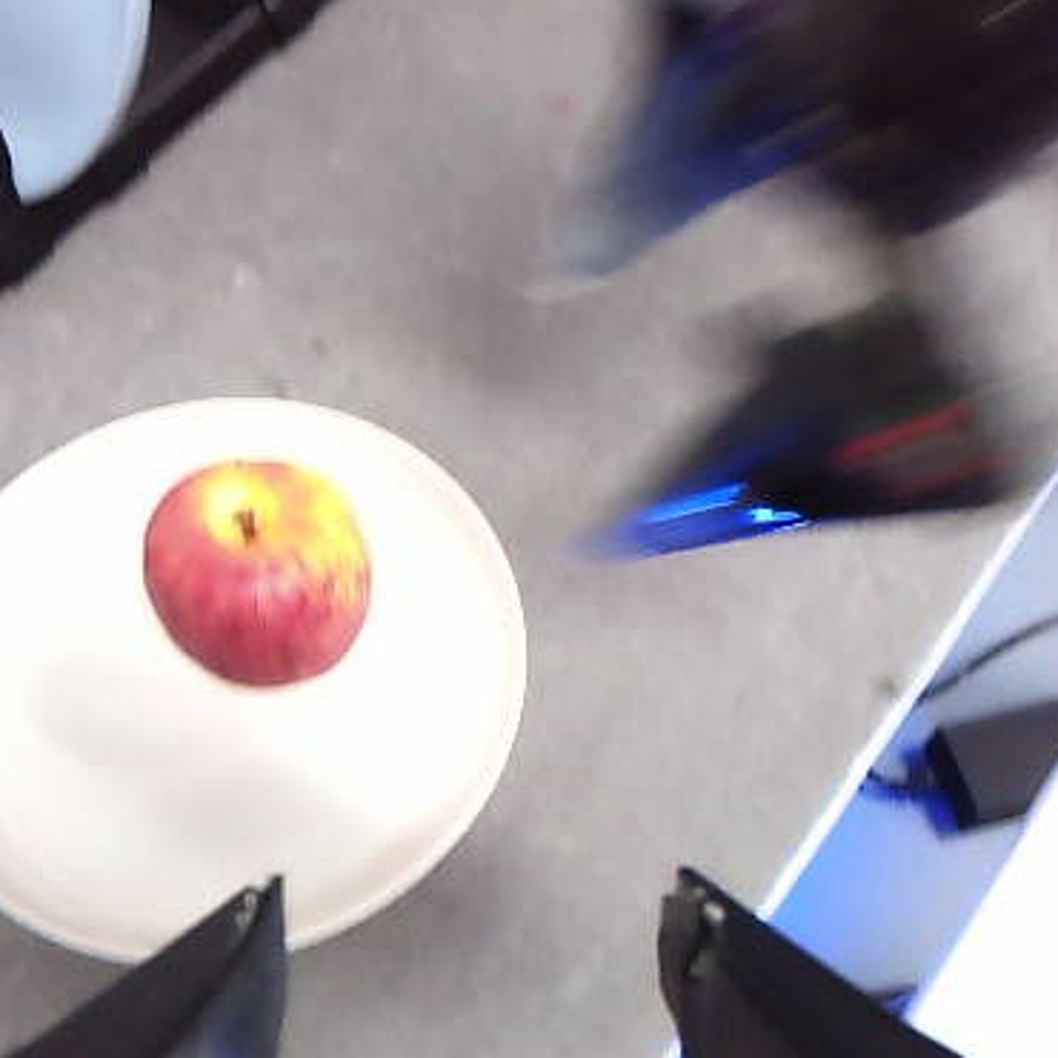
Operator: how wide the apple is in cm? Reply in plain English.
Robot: Just about 6.6 cm.
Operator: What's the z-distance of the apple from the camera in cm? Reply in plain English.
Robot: Looks like 36.3 cm.
